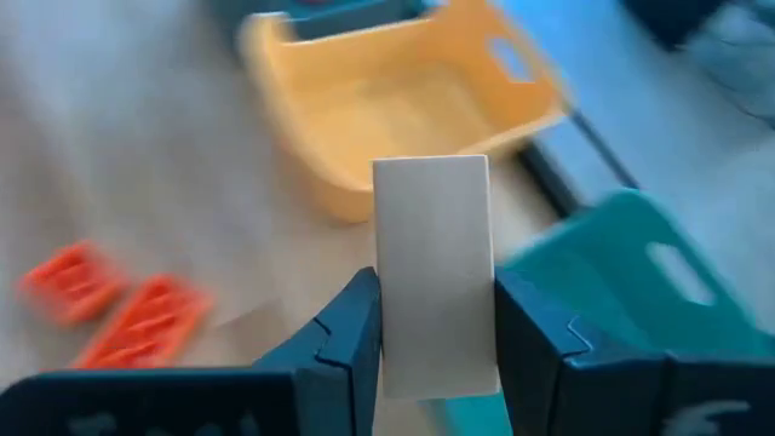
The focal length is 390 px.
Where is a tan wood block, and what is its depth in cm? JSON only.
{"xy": [432, 259], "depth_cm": 9.8}
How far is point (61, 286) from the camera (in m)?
0.20
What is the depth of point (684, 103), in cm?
196.1
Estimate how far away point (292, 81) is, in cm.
30.1
